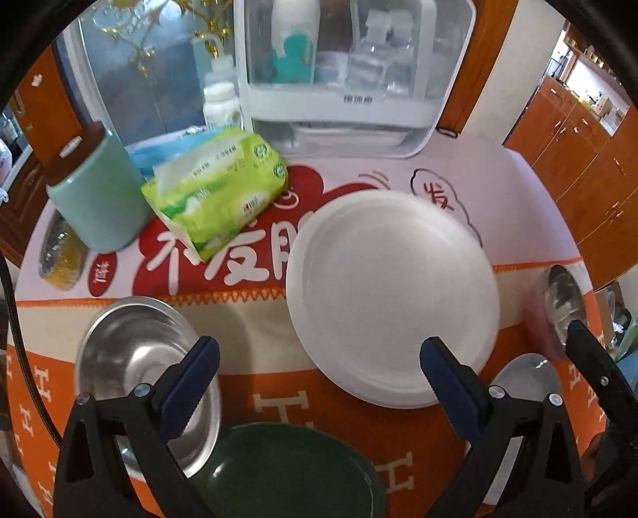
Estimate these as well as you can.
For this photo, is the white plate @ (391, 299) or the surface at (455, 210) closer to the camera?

the white plate @ (391, 299)

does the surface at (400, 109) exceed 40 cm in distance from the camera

no

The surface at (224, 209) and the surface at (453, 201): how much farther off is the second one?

about 9.2 cm

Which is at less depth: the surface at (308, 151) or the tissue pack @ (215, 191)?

the tissue pack @ (215, 191)

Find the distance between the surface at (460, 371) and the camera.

about 7.5 cm

